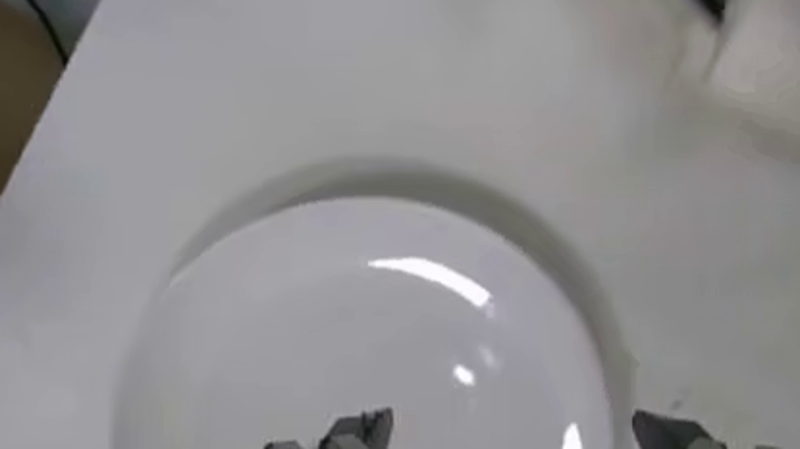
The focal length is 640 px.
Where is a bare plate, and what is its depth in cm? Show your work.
Location: (363, 342)
Edge pixels: (115, 431), (574, 310)
Size in the image = √((574 − 115)² + (431 − 310)²) = 475 px
True size ≈ 30.7 cm
Distance = focal length × true size ÷ size in the image = 640 × 30.7 ÷ 475 = 41.4 cm
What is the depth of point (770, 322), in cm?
46.3
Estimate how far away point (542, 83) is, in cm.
41.8
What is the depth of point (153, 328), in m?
0.397
